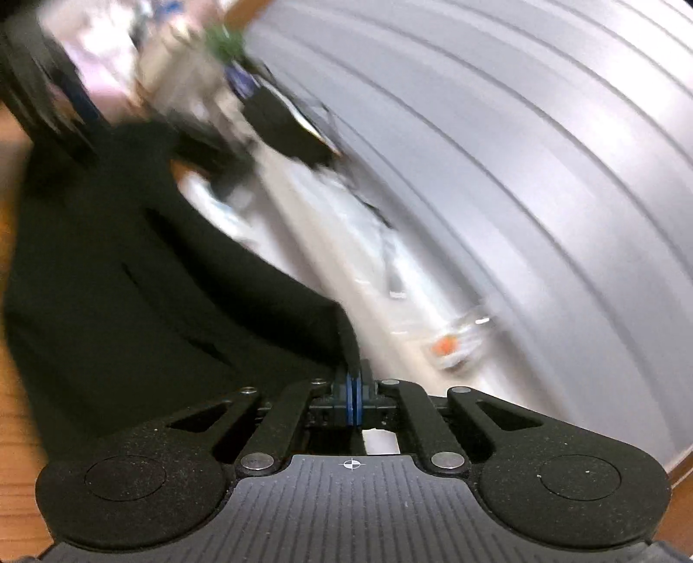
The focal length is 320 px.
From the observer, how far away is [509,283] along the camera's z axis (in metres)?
0.32

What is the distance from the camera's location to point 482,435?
0.201 feet

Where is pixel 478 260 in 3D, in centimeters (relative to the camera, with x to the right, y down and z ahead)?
(13.8, -3.2, 34.4)

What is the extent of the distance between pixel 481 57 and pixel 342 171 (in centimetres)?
28.3

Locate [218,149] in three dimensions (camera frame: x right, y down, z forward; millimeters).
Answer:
(-222, -224, 449)

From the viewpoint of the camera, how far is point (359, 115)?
45.7cm

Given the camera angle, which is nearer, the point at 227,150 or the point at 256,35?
the point at 227,150

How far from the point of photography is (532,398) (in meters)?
0.31

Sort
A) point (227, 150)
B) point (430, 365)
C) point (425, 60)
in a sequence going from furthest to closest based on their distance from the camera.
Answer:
point (227, 150) → point (425, 60) → point (430, 365)

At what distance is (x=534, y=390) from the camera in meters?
0.31

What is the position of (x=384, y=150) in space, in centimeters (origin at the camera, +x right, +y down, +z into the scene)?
(4.0, -19.6, 42.6)

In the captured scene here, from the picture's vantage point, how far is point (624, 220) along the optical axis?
0.26 m

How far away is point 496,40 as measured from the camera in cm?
34.1

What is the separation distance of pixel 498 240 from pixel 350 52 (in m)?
0.46

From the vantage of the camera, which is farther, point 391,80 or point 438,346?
point 391,80

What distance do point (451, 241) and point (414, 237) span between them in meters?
0.05

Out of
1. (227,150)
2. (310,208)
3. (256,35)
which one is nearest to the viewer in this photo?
(310,208)

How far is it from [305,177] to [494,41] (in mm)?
360

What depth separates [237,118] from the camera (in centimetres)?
44.8

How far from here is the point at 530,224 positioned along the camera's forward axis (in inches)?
12.50

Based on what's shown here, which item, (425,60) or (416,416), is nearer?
(416,416)

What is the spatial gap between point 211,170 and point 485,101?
17.39 inches

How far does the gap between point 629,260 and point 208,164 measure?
0.60 m
